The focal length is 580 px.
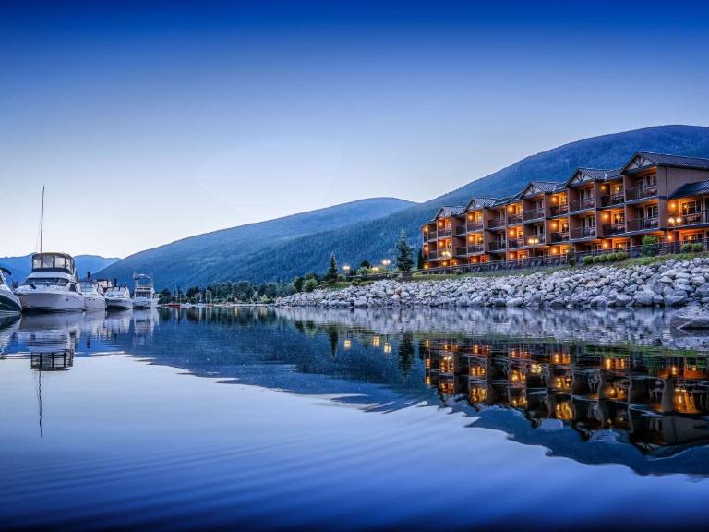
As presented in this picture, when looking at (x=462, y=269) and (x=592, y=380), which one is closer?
(x=592, y=380)

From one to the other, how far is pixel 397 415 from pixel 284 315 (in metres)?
41.2

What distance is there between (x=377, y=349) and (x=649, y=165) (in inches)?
2041

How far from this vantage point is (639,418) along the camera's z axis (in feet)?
19.6

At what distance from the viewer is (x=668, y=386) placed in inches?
311

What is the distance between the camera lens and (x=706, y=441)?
5.07 metres

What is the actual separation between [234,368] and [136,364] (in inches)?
102

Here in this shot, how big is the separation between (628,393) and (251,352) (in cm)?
1038

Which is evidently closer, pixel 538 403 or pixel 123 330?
pixel 538 403

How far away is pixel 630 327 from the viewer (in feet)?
64.5

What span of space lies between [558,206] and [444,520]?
6938 cm

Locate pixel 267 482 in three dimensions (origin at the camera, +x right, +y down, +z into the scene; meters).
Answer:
(-0.64, 1.59, 4.32)

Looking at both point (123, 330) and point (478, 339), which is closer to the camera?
point (478, 339)

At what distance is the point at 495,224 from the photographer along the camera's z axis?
255ft

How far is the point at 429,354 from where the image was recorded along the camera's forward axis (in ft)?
43.5

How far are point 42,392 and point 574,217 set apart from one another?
64454 millimetres

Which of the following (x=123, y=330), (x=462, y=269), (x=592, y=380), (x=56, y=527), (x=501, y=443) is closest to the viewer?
(x=56, y=527)

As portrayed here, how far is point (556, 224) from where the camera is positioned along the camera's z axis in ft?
223

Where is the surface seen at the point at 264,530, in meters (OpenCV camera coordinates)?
(-0.53, 1.56, 3.46)

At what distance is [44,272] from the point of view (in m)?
48.7

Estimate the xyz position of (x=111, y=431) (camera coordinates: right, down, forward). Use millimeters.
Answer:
(-2531, 1729, 6185)

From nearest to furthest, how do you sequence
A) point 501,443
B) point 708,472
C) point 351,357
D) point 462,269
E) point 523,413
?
point 708,472 < point 501,443 < point 523,413 < point 351,357 < point 462,269

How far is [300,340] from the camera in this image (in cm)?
1949
